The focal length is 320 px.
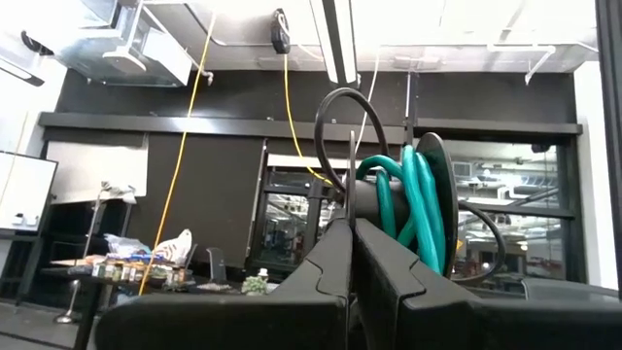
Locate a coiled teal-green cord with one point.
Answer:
[413,210]

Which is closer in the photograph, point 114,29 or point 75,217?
point 114,29

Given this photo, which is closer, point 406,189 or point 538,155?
point 406,189

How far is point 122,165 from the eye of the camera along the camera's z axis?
3.670 metres

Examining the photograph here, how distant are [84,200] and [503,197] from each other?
15.796 ft

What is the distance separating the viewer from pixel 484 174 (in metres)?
3.513

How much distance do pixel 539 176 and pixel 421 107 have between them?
149.3 cm

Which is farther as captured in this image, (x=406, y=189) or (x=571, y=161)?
(x=571, y=161)

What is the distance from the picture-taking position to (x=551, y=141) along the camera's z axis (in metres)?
3.477

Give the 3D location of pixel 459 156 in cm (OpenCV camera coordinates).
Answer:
(165.8, -25.2, 357.4)

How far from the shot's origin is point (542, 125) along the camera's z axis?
3360 mm

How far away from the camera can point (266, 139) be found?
353.2 centimetres

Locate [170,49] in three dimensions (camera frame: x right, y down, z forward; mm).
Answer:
(-1589, -1430, 3459)

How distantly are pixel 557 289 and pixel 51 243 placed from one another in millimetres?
4848

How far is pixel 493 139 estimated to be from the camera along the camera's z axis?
11.645 feet

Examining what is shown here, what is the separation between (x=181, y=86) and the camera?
379.6 centimetres

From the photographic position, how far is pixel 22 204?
11.771 feet

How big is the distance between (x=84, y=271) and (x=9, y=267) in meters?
2.817
